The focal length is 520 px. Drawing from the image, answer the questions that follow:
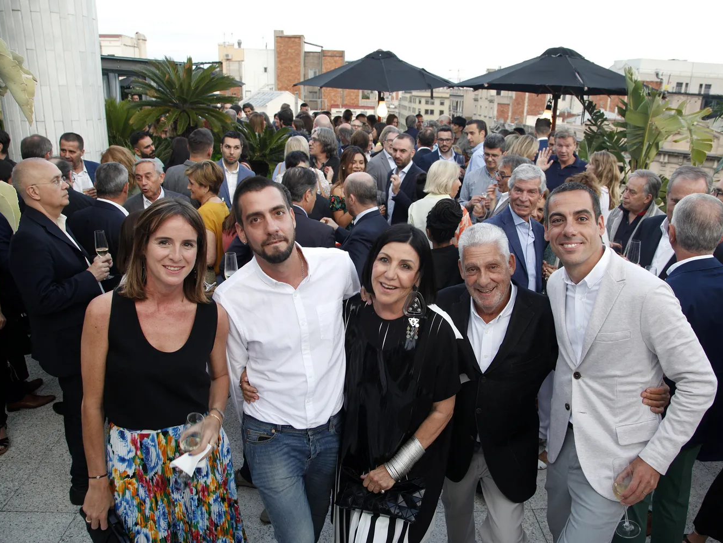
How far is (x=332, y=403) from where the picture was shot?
7.92 feet

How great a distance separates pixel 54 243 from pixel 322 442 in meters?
2.04

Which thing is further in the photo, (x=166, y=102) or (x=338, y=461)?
(x=166, y=102)

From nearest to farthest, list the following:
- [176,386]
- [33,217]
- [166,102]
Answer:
[176,386] < [33,217] < [166,102]

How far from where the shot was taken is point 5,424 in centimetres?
401

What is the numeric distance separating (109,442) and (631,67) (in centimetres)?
880

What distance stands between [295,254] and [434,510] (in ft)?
4.38

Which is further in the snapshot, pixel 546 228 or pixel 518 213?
pixel 518 213

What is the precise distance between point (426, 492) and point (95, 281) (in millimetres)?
2293

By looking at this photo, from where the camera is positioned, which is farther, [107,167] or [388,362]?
[107,167]

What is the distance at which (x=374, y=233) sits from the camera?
13.3 ft

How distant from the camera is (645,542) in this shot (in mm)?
2614

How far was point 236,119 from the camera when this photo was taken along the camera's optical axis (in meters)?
11.3

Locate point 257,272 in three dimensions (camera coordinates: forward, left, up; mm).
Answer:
(2387, 472, -4)

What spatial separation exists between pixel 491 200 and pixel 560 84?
3377mm

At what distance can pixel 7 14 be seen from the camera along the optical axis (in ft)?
19.0

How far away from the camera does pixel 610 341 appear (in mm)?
2179

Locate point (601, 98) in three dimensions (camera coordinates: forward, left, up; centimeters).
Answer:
(5439, -2553, 1835)

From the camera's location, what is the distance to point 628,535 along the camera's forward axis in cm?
252

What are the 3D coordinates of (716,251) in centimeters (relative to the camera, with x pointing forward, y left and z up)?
(359, -250, 14)

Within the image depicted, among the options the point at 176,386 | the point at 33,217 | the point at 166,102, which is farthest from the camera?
the point at 166,102

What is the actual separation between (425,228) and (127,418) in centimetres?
315

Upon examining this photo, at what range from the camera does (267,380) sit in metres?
2.38
